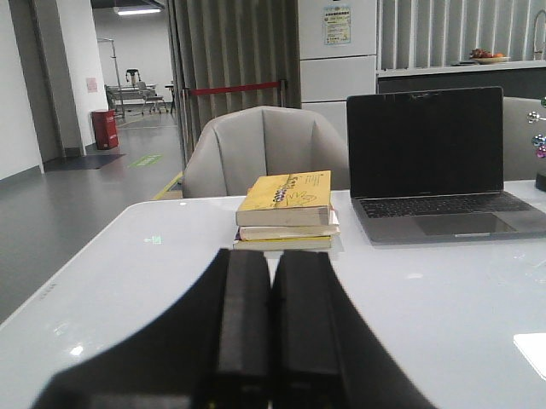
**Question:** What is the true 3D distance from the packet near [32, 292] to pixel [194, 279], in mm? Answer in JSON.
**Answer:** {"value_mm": null}

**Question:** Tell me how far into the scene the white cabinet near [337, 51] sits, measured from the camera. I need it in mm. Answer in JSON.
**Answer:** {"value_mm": 3030}

